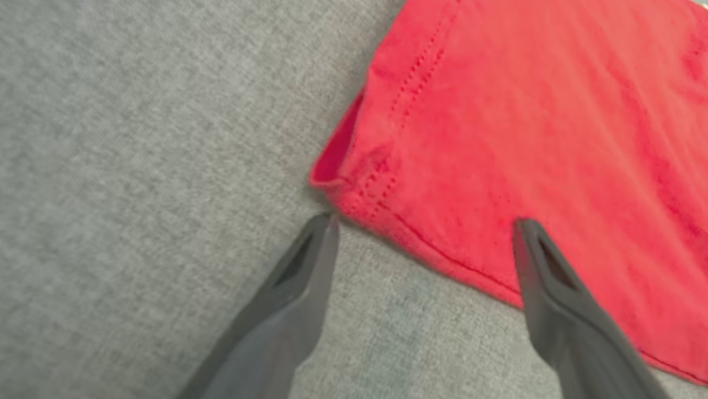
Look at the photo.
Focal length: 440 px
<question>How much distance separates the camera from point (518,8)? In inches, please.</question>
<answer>The depth is 6.1 inches.</answer>
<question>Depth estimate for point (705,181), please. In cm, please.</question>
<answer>Maybe 20.4 centimeters.</answer>
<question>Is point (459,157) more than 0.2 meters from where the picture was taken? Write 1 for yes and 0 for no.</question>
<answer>0</answer>
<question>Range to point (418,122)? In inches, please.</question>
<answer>Close to 4.8 inches.</answer>
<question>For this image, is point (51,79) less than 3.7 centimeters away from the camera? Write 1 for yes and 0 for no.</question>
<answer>0</answer>
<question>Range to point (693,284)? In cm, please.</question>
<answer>About 16.8 centimeters from the camera.</answer>
